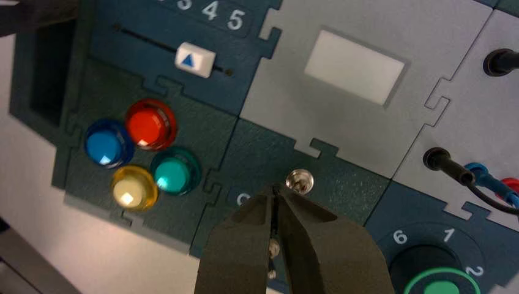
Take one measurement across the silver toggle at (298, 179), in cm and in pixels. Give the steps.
True size ~ 1.7 cm
Opposite edges: (288, 174), (312, 187)
Size in pixels = sqrt((312 - 288)**2 + (187 - 174)**2) = 27 px
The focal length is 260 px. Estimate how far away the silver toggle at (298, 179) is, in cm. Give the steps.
Depth = focal length * true size / size in pixels = 260 * 1.7 / 27 = 16.4 cm
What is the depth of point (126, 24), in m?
0.150
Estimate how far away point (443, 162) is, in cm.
13.9
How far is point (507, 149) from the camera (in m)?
0.145
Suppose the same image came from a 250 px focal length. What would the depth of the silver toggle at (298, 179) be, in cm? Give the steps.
Depth = focal length * true size / size in pixels = 250 * 1.7 / 27 = 15.7 cm
